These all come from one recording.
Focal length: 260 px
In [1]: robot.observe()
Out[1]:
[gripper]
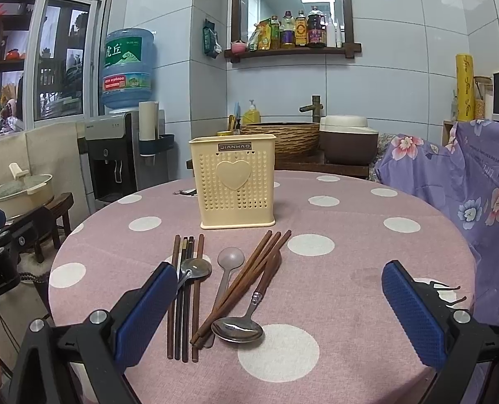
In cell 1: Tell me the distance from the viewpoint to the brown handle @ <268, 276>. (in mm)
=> 299 mm.
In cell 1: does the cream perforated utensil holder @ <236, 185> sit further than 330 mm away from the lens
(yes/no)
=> Yes.
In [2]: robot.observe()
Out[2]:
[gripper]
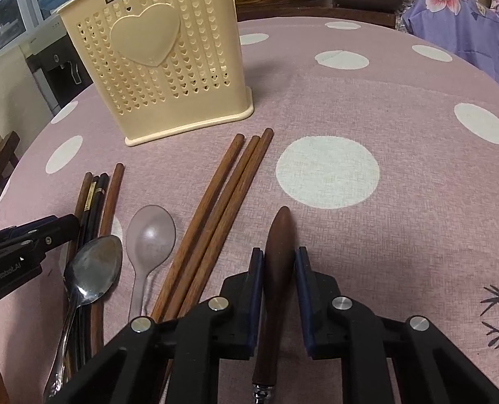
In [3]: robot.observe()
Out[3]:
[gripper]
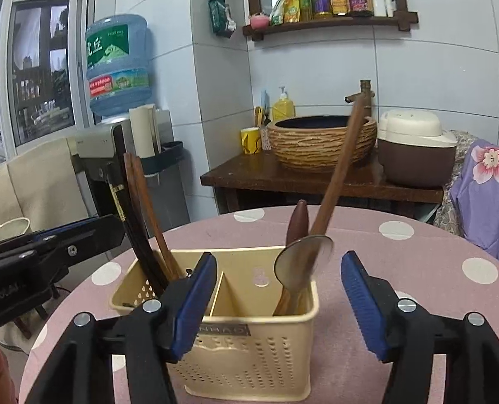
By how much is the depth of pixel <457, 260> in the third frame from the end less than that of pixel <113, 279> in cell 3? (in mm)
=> 142 mm.
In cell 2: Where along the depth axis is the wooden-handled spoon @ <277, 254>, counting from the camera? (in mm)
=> 122 mm.
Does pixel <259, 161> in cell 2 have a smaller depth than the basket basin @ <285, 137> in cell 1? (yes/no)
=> Yes.
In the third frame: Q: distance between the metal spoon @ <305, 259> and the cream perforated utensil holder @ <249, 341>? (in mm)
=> 64 mm.
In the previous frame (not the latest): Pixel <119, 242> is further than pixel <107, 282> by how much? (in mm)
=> 25 mm.
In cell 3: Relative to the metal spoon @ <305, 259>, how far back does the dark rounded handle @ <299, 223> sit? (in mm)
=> 30 mm.
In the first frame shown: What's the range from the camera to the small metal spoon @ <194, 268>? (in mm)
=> 313 mm.
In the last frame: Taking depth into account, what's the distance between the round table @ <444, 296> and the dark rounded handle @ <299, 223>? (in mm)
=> 275 mm.
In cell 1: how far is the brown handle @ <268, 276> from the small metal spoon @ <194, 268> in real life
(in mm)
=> 93 mm.
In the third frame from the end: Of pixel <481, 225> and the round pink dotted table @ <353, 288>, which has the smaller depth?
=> The round pink dotted table @ <353, 288>.
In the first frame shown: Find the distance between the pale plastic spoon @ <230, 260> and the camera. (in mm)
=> 330 mm.
